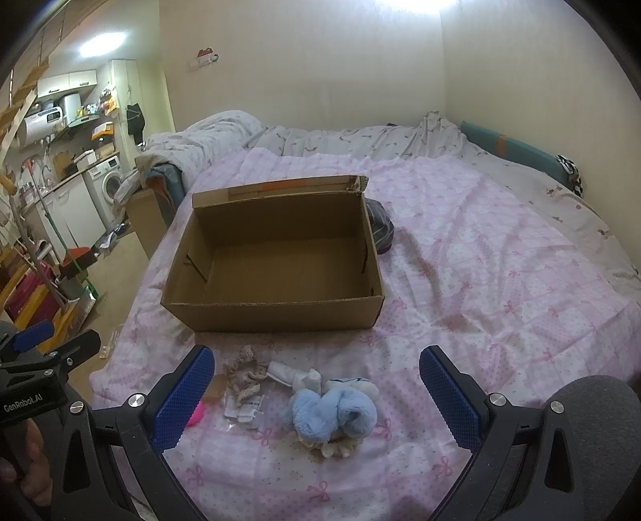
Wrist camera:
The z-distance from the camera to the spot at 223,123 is 1.04 metres.
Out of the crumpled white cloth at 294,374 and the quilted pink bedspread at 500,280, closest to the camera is the crumpled white cloth.
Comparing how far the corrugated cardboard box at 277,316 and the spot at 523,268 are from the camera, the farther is the spot at 523,268.
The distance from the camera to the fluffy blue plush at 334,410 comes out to 0.18 metres.
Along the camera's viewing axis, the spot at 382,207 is 0.57 metres out.
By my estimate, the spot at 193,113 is 1.37 metres from the camera.
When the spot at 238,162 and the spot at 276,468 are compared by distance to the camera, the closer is the spot at 276,468.
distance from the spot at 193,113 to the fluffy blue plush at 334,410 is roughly 2.03 metres
